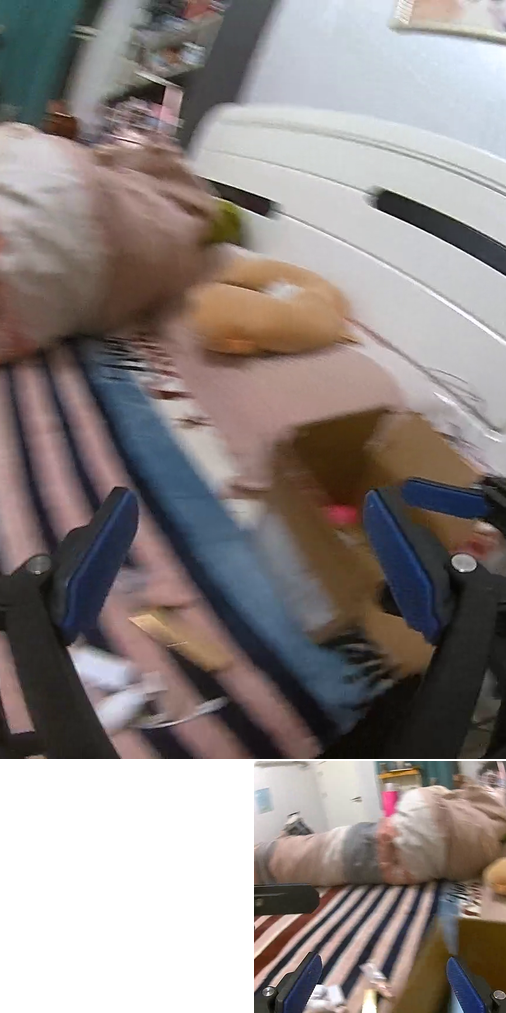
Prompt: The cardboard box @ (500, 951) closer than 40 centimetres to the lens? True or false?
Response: true

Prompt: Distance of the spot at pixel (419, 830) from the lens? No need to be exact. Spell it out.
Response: fifty-six centimetres

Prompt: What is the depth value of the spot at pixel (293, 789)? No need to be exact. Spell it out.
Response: two hundred sixty-three centimetres

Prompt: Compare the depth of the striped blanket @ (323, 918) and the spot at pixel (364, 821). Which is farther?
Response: the spot at pixel (364, 821)

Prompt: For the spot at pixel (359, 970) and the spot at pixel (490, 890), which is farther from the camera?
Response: the spot at pixel (490, 890)

